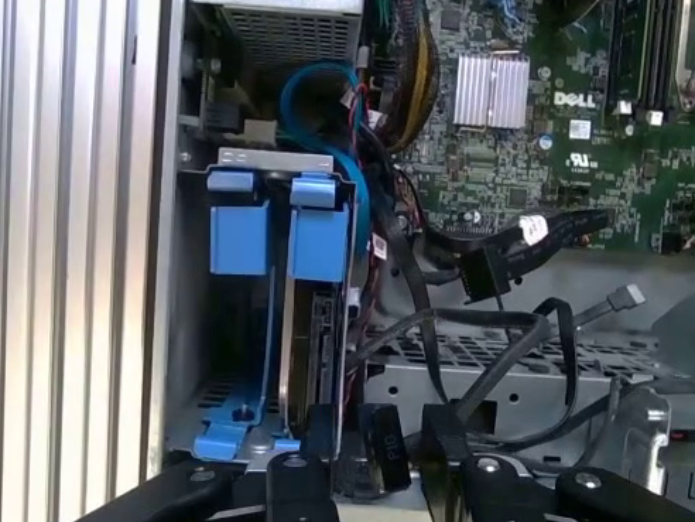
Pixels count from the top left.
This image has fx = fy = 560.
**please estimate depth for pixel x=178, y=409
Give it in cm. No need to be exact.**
25 cm

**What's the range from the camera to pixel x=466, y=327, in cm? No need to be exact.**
37 cm

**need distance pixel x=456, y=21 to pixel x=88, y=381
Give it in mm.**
340 mm

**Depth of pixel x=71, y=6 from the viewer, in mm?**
361 mm

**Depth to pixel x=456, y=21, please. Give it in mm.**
338 mm

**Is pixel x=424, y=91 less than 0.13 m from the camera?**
nope

